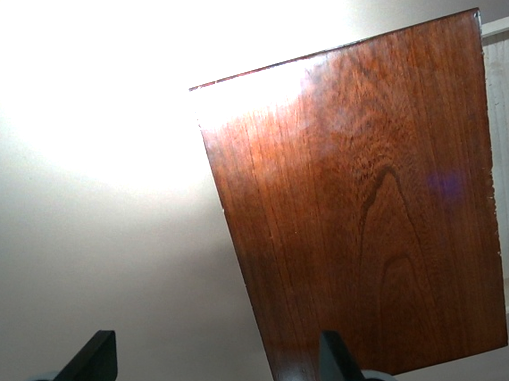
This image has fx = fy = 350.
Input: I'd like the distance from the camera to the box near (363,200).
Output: 32.6 centimetres
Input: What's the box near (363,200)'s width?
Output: 25.2 centimetres
